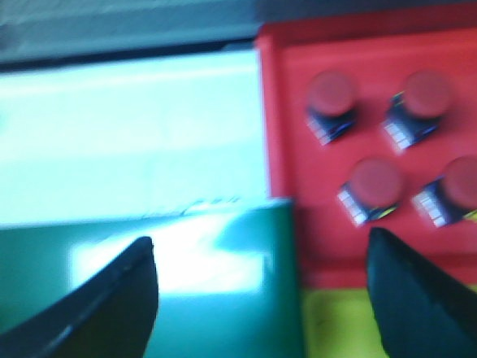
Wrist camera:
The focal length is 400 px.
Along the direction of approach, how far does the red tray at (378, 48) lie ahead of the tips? 30.8 cm
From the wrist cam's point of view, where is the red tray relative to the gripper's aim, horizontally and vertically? right by 11.3 cm / up by 2.9 cm
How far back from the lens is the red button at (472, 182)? 27.7 cm
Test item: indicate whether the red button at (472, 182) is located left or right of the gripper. right
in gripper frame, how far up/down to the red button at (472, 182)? down by 4.5 cm
